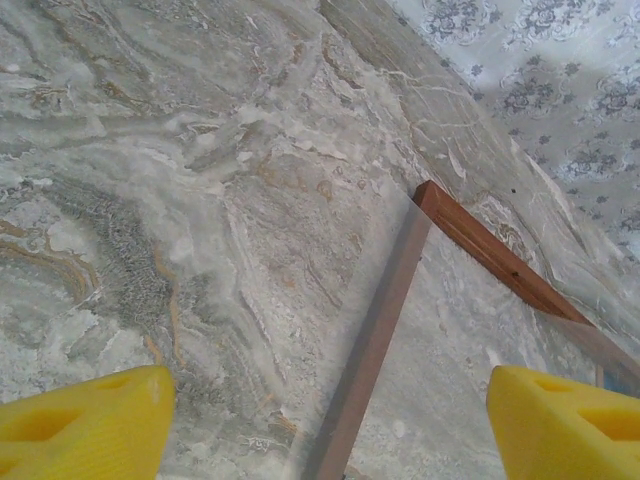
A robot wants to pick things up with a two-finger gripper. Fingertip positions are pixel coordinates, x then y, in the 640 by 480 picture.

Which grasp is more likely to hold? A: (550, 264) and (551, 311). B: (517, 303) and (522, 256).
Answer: B

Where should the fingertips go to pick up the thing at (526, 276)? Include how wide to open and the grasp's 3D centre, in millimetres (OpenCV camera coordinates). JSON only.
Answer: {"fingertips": [[504, 239], [504, 297]], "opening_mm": 58, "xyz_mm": [164, 24, 356]}

